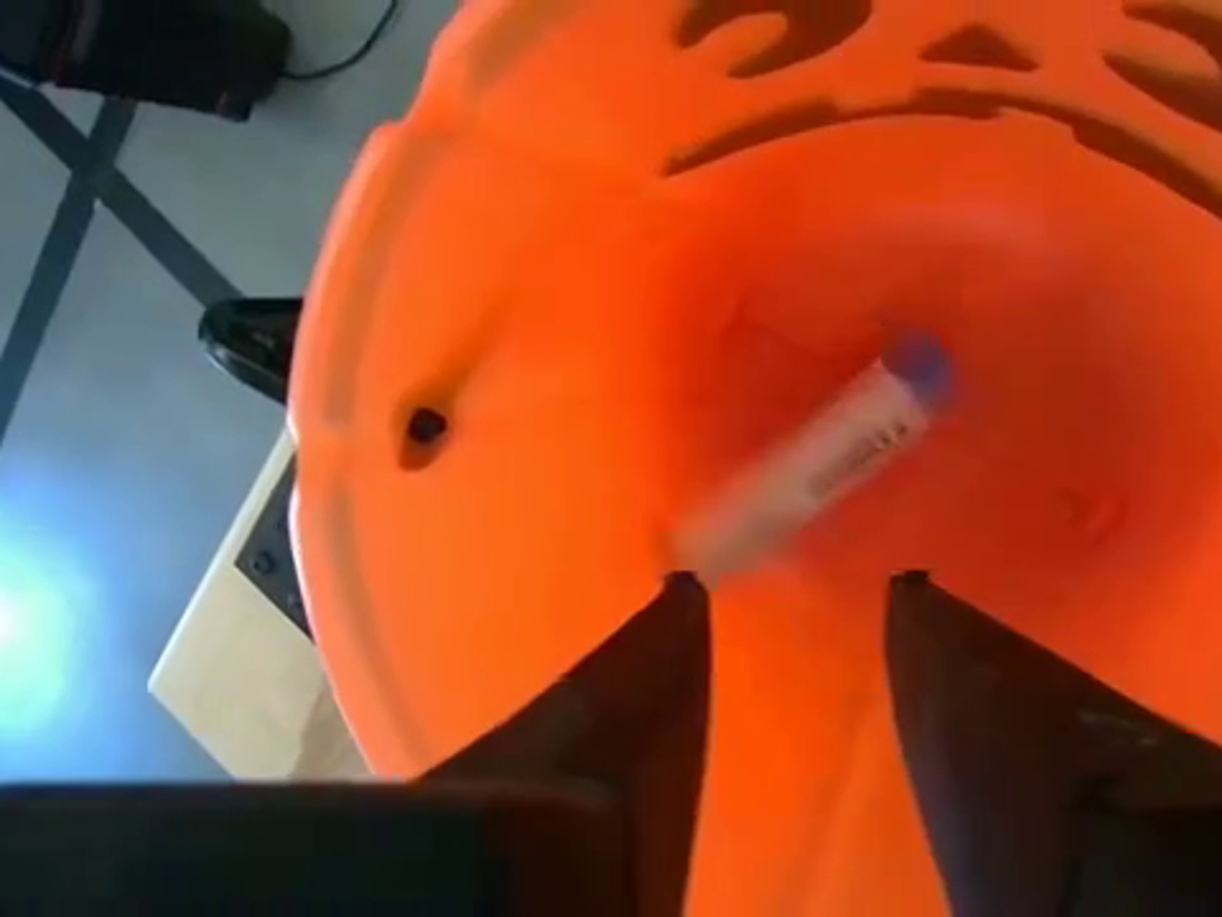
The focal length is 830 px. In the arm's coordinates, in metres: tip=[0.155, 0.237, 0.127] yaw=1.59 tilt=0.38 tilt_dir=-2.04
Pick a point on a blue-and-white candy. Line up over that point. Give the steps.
Blue-and-white candy: at (813, 459)
Where the gripper would land: (919, 459)
Error right in the picture ~ -0.027 m
Error up in the picture ~ 0.001 m
Picture right, in the arm's axes = (cos(yaw), sin(yaw)) = (cos(1.59), sin(1.59)) = (-0.019, 1.000)
Picture up, in the arm's axes = (-sin(yaw), cos(yaw)) = (-1.000, -0.019)
Move = error right * picture right + error up * picture up = -0.027 * (-0.019, 1.000) + 0.001 * (-1.000, -0.019) = (0.000, -0.027) m
New position = tip + move = (0.155, 0.237) + (0.000, -0.027) = (0.155, 0.210) m
Length of the move = sqrt(0.000**2 + (-0.027)**2) = 0.027 m
Lined up already (within 0.02 m)? 0.027 >= 0.02, so no
